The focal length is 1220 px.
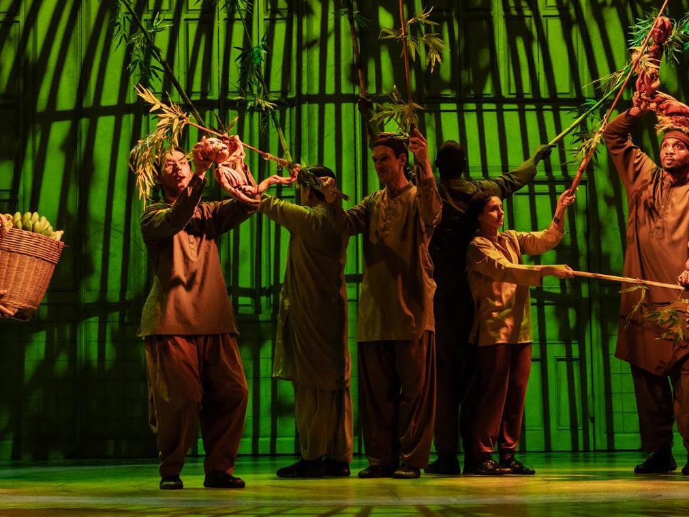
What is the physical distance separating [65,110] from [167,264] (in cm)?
298

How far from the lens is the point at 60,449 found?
7647 mm

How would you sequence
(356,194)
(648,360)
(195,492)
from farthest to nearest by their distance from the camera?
1. (356,194)
2. (648,360)
3. (195,492)

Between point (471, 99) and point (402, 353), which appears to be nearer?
point (402, 353)

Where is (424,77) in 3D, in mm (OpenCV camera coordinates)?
(520, -1187, 8032)

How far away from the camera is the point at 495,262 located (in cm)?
571

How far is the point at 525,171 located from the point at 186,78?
2.73 metres

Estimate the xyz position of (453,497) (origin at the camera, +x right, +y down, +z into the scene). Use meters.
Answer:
(0.38, 0.84, 4.32)

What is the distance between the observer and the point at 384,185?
19.5 feet

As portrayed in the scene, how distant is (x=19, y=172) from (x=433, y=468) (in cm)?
352

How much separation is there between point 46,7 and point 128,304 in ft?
6.70

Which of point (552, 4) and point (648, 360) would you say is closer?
point (648, 360)

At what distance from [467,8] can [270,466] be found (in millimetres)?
3333

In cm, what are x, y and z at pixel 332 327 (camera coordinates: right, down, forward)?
(-6, 32, 571)

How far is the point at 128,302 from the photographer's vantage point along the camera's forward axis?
7.74 meters

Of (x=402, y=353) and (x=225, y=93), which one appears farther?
(x=225, y=93)

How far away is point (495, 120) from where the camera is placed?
803cm

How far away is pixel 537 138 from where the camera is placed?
804 cm

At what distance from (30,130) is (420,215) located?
345 centimetres

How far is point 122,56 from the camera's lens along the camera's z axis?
7903mm

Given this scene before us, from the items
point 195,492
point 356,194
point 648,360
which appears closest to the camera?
point 195,492

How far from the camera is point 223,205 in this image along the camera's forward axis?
542 cm

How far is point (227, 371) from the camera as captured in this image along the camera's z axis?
525 centimetres
